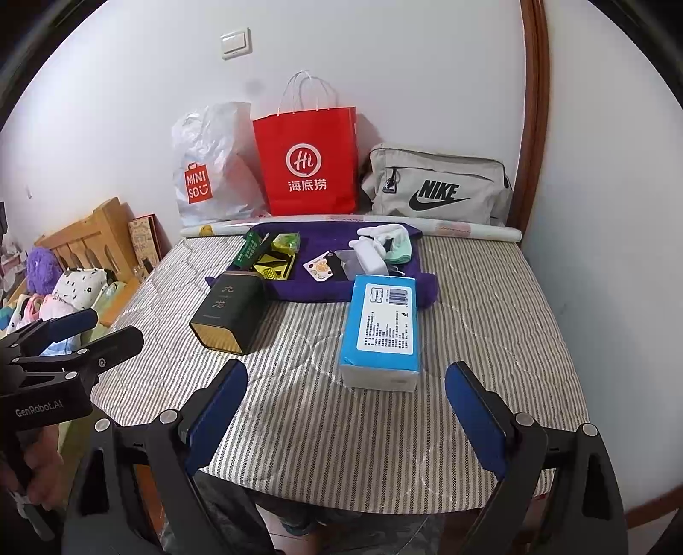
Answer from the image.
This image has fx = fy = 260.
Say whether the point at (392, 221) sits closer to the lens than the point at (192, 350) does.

nope

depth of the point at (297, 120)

It's roughly 49.2 centimetres from the lens.

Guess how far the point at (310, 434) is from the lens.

Roughly 27.3 centimetres from the viewpoint.

